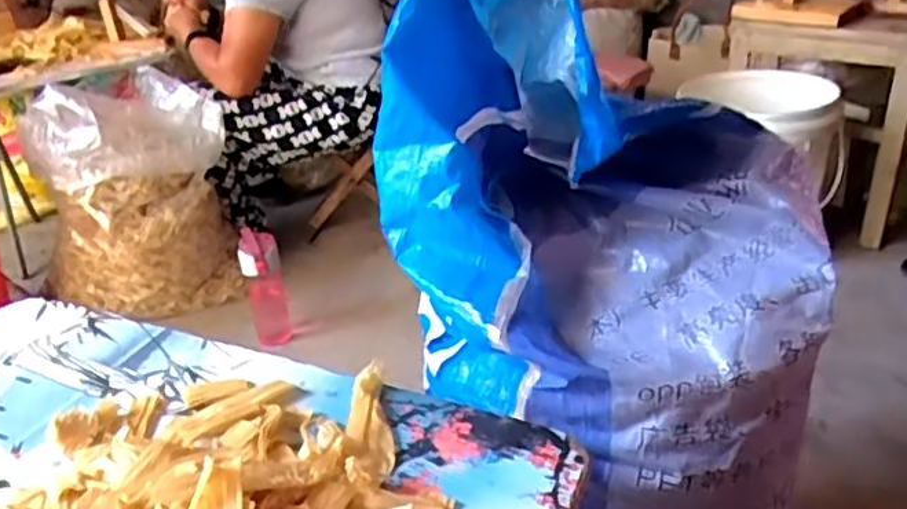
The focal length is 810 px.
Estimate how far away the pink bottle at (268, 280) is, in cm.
152.4
